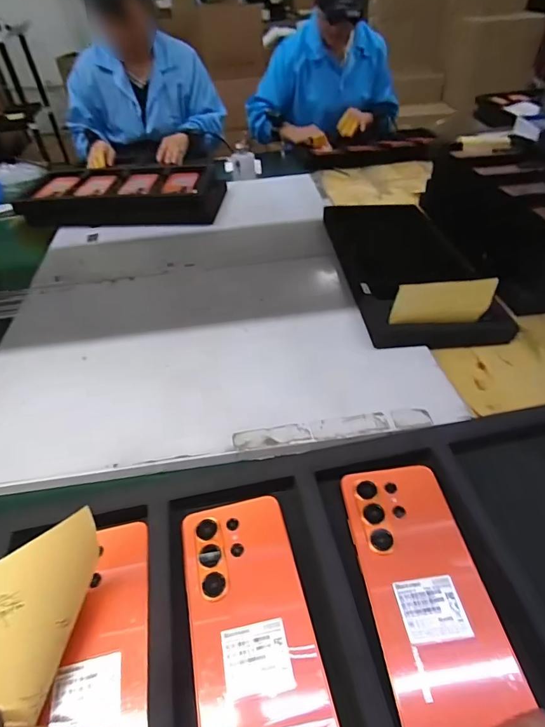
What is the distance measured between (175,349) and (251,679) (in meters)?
0.62

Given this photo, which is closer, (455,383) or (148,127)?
(455,383)

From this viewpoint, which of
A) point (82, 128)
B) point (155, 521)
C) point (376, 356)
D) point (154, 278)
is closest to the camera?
point (155, 521)

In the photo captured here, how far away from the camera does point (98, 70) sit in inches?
56.42

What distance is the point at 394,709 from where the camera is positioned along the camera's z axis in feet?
0.72

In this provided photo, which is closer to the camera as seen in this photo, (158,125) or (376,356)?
(376,356)

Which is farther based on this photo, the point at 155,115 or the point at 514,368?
the point at 155,115

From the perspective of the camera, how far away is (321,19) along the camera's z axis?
139.7cm

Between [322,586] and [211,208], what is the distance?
0.97 m

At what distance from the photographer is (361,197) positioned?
1.12 m

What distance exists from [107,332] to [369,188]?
0.86 meters

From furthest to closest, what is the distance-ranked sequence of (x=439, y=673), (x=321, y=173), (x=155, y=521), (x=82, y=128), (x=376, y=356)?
1. (x=82, y=128)
2. (x=321, y=173)
3. (x=376, y=356)
4. (x=155, y=521)
5. (x=439, y=673)

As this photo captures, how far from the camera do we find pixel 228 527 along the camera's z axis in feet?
0.98

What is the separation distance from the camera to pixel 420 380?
62.6cm

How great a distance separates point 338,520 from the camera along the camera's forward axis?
0.995 feet

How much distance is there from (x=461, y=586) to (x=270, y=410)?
1.722 feet

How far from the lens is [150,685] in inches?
8.76

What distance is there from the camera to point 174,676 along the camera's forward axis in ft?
0.75

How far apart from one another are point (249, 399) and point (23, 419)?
1.253 ft

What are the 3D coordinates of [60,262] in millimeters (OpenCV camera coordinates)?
(-474, -224, 894)

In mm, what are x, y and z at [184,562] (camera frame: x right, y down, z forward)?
(-64, 145, 282)

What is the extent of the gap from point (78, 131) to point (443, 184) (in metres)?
1.28

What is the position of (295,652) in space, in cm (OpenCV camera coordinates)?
(1.4, 18.0, 24.0)
